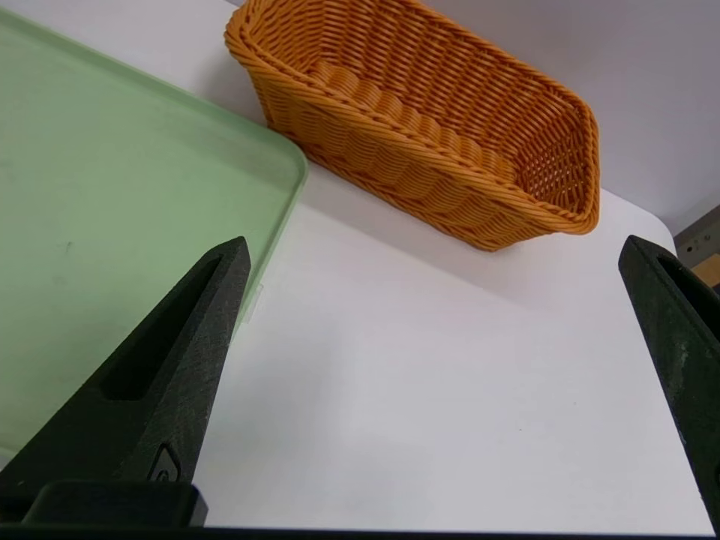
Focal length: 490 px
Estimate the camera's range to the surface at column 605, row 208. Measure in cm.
51.9cm

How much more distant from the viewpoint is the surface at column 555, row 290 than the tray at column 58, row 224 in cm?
11.9cm

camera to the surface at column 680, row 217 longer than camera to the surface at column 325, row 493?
yes

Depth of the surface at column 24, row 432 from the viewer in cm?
23.6cm

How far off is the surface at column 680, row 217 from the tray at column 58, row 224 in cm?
61.4cm

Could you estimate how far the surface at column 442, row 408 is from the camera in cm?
31.7cm

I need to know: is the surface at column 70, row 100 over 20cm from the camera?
yes

